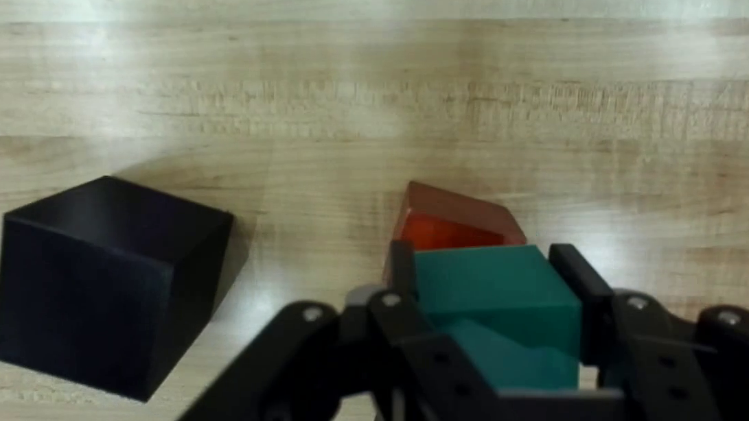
### Grasp planning: width of the black block @ 114,247?
0.092 meters

